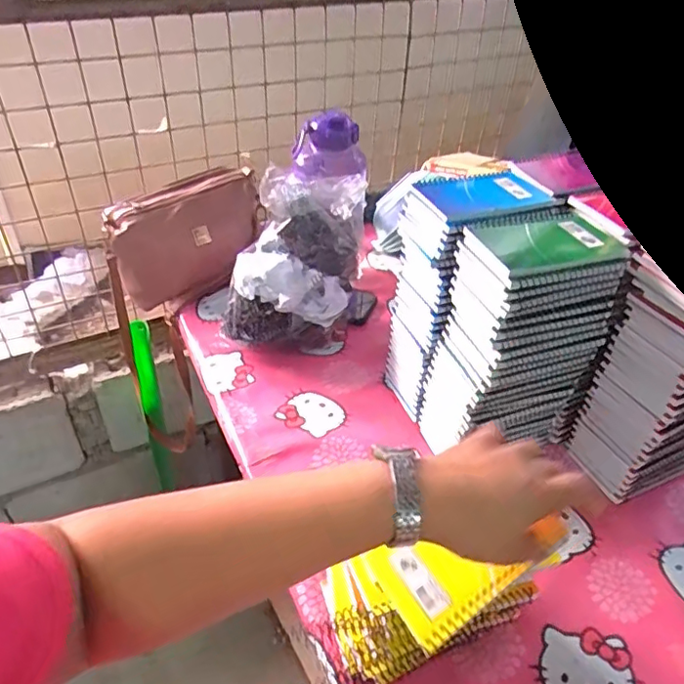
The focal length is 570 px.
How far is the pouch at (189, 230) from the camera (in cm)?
90.5
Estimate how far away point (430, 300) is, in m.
0.649
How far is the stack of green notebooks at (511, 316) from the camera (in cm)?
63.0
